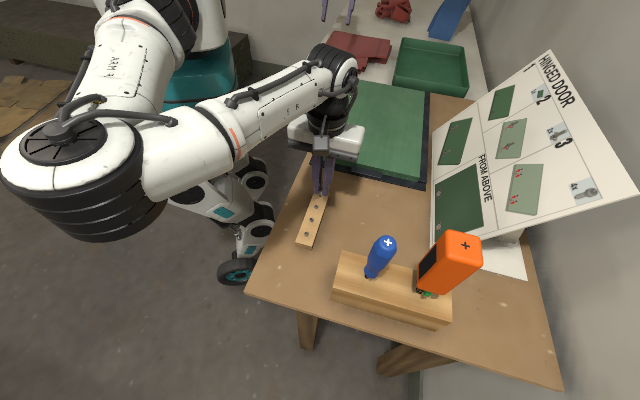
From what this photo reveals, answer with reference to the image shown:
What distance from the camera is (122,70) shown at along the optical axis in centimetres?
26.1

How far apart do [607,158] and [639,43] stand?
0.28m

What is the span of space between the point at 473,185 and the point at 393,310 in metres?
0.31

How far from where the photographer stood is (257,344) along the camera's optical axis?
1.15 m

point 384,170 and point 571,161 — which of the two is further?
point 384,170

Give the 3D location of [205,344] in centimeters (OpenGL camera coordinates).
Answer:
(-50.3, -63.5, -113.6)

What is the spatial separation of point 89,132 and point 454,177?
2.061ft

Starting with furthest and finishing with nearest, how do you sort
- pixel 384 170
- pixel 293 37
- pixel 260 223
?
pixel 293 37, pixel 260 223, pixel 384 170

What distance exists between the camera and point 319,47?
13.67 inches

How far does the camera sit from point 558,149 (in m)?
0.42

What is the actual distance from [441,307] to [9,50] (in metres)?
3.89

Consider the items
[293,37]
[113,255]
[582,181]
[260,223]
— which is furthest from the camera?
[293,37]

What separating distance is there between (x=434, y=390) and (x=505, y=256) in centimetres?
61.5

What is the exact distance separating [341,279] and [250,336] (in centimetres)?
94.4

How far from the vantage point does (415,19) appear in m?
1.43

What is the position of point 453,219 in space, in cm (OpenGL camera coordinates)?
(27.4, -4.0, -53.1)

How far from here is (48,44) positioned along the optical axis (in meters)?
2.17

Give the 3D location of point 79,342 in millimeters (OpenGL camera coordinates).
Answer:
(-1042, -617, -1120)

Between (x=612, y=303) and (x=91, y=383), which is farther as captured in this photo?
(x=91, y=383)

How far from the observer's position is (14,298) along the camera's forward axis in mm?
1215

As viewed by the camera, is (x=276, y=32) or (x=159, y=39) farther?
(x=276, y=32)

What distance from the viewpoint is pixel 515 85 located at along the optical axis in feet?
1.93

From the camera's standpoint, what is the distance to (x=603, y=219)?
17.19 inches
